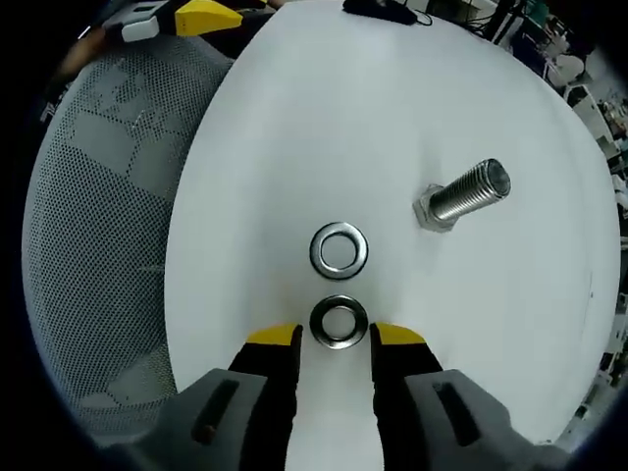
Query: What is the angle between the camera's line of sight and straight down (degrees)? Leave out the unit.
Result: 9
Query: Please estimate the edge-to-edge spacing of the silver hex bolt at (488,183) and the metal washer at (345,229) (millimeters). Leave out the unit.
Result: 35
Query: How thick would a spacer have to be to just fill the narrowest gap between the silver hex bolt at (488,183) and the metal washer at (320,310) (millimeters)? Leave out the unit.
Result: 62
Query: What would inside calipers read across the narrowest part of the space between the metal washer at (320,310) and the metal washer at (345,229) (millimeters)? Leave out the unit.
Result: 10
